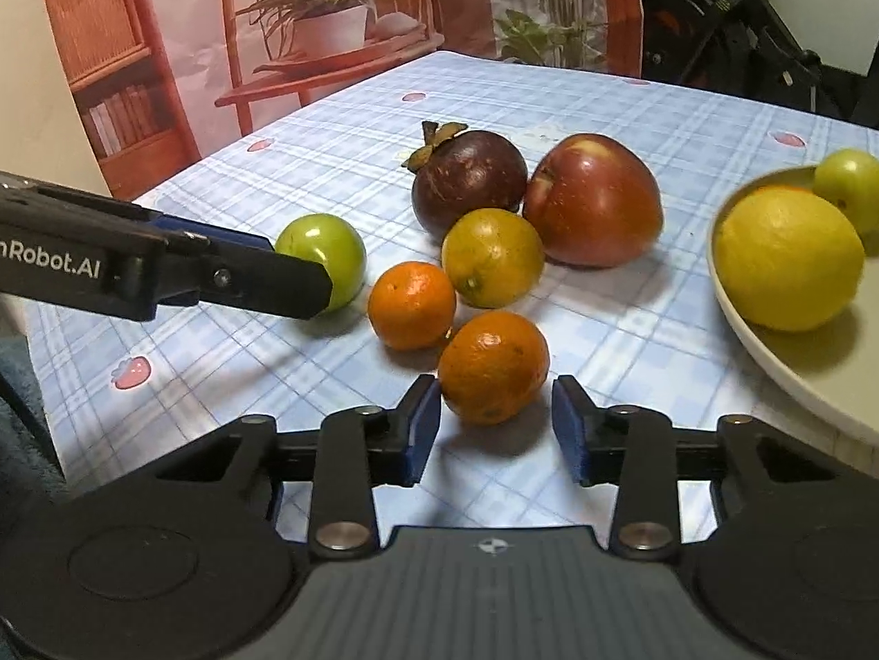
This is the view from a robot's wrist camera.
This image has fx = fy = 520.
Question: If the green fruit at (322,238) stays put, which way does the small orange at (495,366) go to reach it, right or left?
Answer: Left

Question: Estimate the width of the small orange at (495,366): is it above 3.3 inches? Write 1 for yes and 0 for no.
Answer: 0

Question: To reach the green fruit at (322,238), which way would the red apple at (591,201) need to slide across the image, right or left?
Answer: Left

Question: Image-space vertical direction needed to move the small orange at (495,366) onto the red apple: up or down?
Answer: Up

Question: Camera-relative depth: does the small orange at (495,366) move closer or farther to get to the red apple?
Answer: Farther

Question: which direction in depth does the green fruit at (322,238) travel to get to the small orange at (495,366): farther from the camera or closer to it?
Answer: Closer

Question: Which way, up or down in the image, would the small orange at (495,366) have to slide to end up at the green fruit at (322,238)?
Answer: Up

